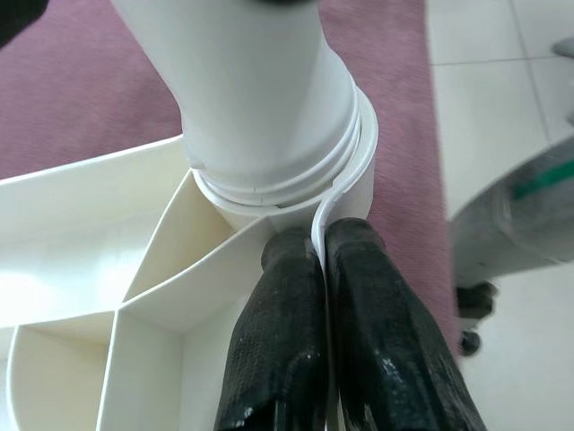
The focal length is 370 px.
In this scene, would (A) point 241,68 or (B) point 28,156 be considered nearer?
(A) point 241,68

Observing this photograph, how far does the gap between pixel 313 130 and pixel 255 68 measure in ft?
0.06

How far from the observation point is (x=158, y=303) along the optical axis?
0.394 feet

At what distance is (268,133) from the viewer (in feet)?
0.26

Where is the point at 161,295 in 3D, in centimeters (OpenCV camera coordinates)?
(-4.2, 2.6, 11.8)

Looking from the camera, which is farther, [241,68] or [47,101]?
[47,101]

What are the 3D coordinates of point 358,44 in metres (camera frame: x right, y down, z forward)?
(0.044, -0.110, 0.237)

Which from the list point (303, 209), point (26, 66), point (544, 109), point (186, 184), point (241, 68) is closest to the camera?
point (241, 68)

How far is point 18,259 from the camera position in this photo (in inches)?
7.86

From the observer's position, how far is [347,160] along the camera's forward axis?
9.2 centimetres

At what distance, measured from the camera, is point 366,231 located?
0.08 meters

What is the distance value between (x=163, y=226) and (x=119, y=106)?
157mm

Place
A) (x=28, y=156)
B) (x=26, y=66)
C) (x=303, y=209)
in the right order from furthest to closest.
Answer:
(x=26, y=66) → (x=28, y=156) → (x=303, y=209)

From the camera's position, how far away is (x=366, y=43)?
0.24 m

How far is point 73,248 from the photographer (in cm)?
19.4

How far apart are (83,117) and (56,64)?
8.6 cm

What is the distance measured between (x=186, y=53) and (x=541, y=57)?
3.841 ft

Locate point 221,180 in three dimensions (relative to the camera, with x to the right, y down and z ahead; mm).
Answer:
(-18, -8, 94)

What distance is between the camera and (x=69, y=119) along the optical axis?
0.812 ft

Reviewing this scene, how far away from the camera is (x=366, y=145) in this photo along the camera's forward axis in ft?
0.32

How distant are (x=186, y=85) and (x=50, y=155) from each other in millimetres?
201

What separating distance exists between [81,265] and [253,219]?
0.448ft

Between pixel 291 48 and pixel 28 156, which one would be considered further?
pixel 28 156
